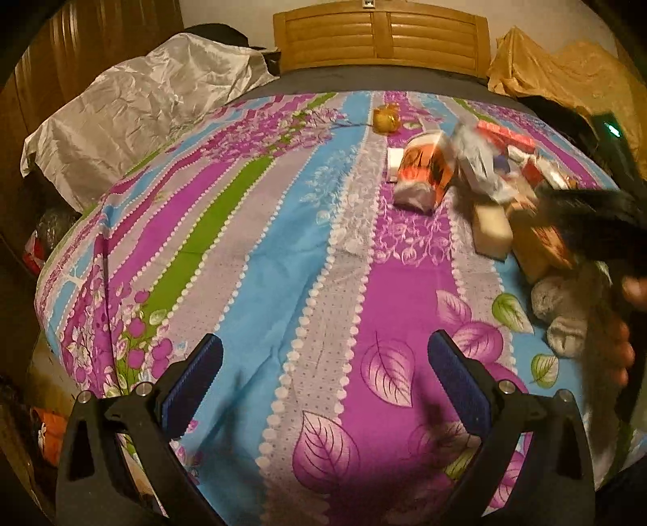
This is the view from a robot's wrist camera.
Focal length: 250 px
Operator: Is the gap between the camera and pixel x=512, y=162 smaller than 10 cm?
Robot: no
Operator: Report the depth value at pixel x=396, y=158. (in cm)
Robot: 25.7 cm
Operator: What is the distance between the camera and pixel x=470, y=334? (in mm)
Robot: 148 mm
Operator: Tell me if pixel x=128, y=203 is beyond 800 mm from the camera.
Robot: no
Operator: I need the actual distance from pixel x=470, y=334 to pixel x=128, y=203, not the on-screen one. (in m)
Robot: 0.557 m
